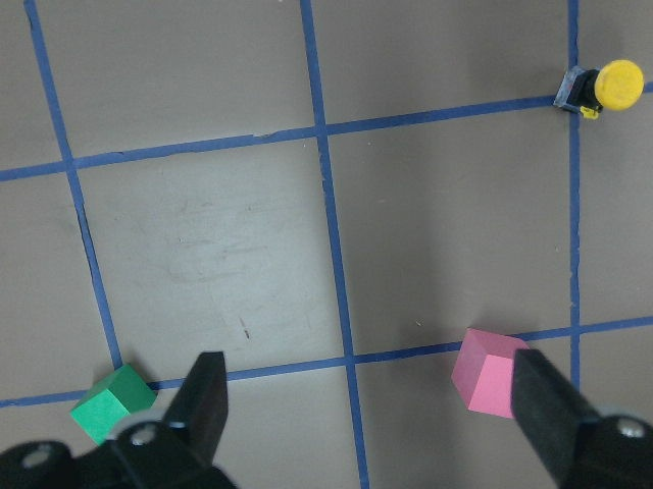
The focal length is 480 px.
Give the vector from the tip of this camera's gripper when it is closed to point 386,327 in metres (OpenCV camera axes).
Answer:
(0.042, 0.049, 0.335)

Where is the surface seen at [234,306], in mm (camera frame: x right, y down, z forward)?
(-102, 64, 484)

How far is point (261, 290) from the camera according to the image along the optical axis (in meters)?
0.48

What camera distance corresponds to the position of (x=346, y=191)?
461 mm

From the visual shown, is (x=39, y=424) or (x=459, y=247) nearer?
(x=459, y=247)

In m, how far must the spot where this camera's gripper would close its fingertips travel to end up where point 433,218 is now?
0.33

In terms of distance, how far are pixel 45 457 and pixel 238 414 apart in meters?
0.45

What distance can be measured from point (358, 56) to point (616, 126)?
0.838 feet

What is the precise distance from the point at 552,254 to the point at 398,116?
0.687ft

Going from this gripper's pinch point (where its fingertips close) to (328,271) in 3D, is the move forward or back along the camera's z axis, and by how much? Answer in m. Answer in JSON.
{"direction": "forward", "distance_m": 0.320}

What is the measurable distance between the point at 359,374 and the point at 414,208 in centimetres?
18.5

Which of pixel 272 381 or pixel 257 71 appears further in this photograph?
pixel 272 381

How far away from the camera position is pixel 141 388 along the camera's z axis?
48.9 centimetres

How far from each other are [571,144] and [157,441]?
46.7 centimetres

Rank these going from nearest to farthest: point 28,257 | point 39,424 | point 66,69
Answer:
point 66,69 → point 28,257 → point 39,424

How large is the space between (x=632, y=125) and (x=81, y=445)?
25.75 inches

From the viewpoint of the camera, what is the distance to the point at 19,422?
0.51 m

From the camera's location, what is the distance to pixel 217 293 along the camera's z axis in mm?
481

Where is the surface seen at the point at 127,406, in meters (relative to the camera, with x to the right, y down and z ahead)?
(-0.200, 0.159, 0.460)

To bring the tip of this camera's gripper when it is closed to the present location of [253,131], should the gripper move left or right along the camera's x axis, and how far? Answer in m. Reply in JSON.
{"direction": "left", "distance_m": 0.087}

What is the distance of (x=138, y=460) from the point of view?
9.0 cm

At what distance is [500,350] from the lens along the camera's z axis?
451 millimetres

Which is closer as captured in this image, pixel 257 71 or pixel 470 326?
pixel 257 71

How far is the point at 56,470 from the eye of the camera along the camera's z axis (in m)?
0.09

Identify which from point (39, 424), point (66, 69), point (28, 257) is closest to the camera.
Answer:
point (66, 69)

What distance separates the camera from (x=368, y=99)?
0.44 m

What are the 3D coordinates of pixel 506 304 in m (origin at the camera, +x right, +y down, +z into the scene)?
(0.177, 0.063, 0.493)
